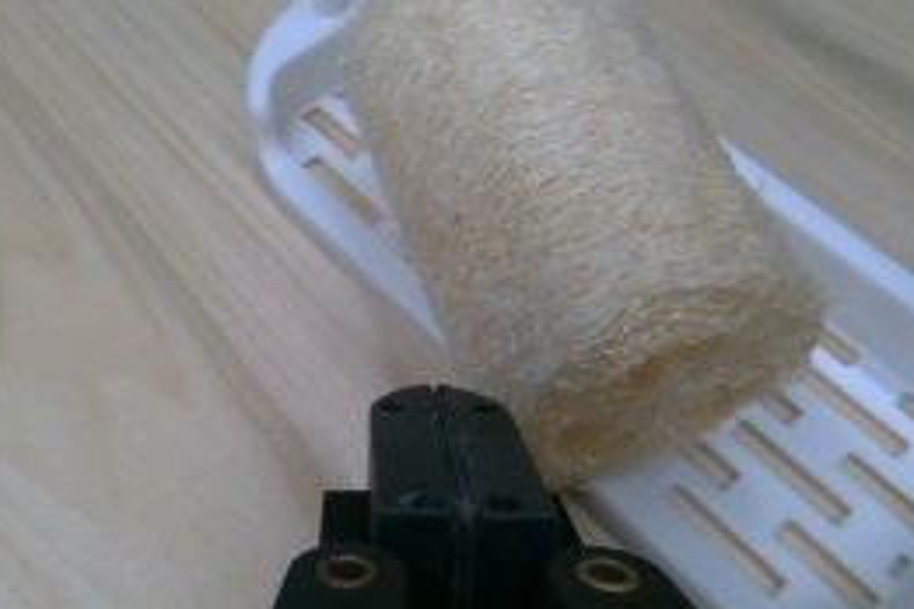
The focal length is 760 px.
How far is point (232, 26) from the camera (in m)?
0.180
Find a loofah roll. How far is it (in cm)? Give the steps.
Location: (628, 302)
Endpoints: (423, 281), (690, 107)
Apparent span = sqrt((690 - 423)^2 + (281 - 107)^2) = 319 px
True span: about 4.4 cm
Distance = focal length * true span / apparent span = 760 * 4.4 / 319 = 10.5 cm
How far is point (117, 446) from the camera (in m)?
0.133
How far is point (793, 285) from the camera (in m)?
0.097
